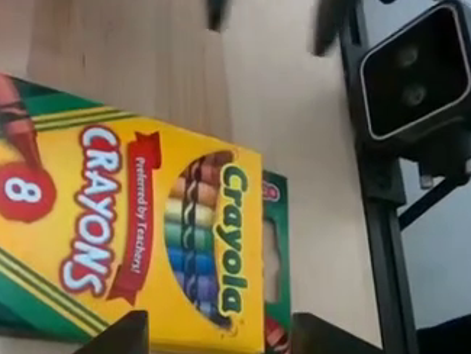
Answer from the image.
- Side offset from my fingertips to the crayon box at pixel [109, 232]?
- Best guess: 3.0 cm to the left.
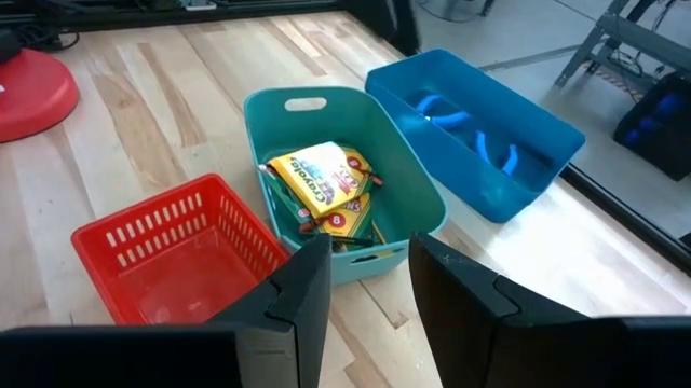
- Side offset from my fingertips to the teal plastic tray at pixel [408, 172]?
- Best guess: 5.4 cm to the right.
